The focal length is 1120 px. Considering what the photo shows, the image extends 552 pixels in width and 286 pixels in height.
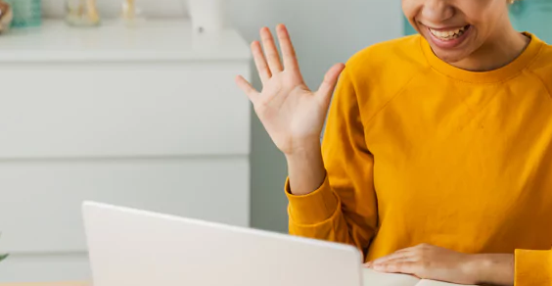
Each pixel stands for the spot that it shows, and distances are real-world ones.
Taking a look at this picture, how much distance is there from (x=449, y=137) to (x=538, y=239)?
20cm

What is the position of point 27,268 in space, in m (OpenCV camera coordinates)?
(-0.61, 0.31, 2.81)

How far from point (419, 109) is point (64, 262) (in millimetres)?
1451

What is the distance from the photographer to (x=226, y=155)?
2.76m

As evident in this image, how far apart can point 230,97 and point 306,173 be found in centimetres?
120

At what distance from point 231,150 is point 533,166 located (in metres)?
1.28

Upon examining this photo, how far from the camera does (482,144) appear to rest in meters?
1.58

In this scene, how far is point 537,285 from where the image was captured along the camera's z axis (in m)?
1.38

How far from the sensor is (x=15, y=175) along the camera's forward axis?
2729 millimetres

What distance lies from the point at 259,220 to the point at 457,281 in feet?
6.37

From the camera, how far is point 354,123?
1.65 metres

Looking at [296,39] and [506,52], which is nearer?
[506,52]

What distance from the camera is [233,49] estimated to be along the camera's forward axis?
2.71 meters

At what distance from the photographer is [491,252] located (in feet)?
5.27

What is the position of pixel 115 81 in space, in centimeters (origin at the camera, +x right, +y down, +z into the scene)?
(-38, -14, 268)

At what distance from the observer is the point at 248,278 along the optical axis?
3.24 ft

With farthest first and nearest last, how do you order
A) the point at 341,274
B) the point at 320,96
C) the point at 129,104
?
the point at 129,104, the point at 320,96, the point at 341,274

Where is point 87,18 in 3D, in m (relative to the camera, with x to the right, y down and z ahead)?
(-0.49, -0.33, 2.98)

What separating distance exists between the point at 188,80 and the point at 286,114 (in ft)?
4.00

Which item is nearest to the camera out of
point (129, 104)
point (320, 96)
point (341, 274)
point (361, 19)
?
point (341, 274)

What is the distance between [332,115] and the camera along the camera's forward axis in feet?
5.45

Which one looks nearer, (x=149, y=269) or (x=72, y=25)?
(x=149, y=269)

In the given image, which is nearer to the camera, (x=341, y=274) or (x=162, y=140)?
(x=341, y=274)
